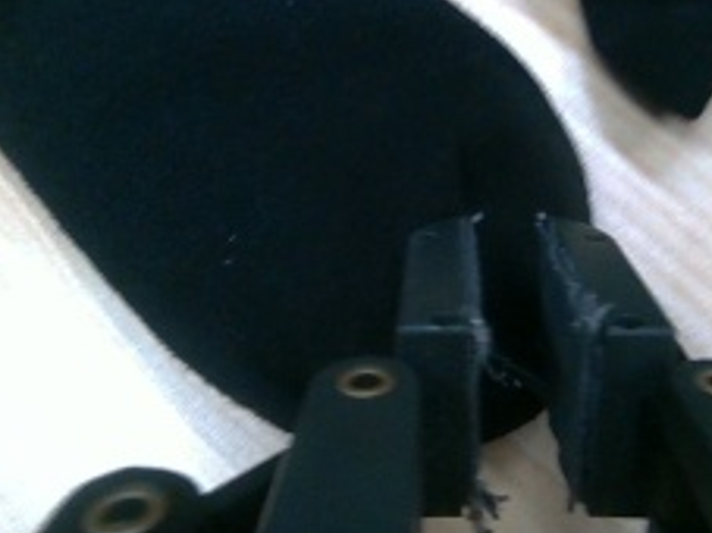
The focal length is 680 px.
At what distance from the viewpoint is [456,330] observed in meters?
0.073

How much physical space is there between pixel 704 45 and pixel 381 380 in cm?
8.4

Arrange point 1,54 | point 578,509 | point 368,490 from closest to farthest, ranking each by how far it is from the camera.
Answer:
point 368,490 → point 578,509 → point 1,54

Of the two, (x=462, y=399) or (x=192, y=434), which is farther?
(x=192, y=434)

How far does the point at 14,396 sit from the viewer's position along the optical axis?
0.392 feet

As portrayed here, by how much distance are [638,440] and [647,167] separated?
0.212ft

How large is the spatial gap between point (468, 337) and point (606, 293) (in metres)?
0.017

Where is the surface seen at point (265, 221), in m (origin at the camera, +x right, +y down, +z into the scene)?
(-0.013, -0.007, 0.103)

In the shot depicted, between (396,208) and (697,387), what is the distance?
51mm

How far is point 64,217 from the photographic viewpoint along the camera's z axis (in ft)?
0.369

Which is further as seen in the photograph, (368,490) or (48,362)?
(48,362)

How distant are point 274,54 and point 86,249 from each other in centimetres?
4.3

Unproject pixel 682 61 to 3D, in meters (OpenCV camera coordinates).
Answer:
(0.056, -0.035, 0.110)

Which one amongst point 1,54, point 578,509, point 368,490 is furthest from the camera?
point 1,54

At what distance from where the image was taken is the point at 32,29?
12.6 centimetres

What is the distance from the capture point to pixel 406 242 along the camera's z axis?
3.95 inches

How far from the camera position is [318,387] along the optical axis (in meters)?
0.071

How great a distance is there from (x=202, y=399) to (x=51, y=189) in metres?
0.041

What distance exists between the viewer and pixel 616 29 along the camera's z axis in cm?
12.0

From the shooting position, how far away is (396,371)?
0.236ft

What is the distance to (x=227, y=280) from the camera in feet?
0.331

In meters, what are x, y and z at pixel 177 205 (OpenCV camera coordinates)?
(-0.026, -0.009, 0.105)

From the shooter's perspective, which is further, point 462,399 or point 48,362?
point 48,362
